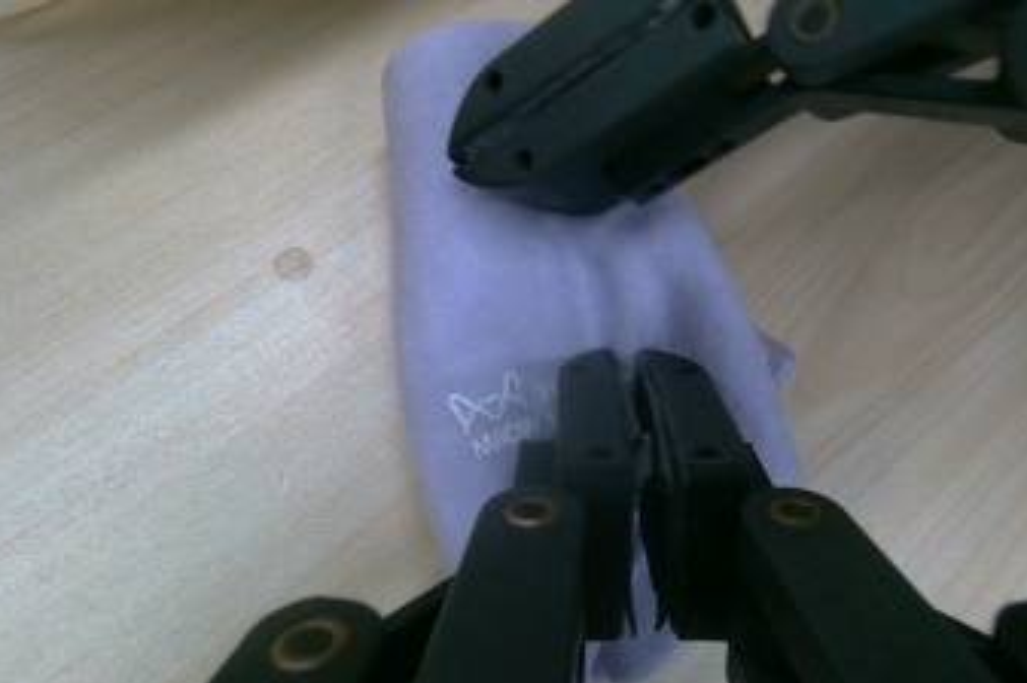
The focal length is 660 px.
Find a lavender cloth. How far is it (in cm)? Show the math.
Location: (528, 285)
Edges: (397, 309), (708, 235)
Span in pixels = sqrt((708 - 397)**2 + (309 - 235)**2) = 320 px
Physical span ~ 4.6 cm
Depth = focal length * physical span / span in pixels = 660 * 4.6 / 320 = 9.5 cm
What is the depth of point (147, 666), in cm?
10.0
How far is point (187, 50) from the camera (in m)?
0.116
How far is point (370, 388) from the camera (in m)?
0.115
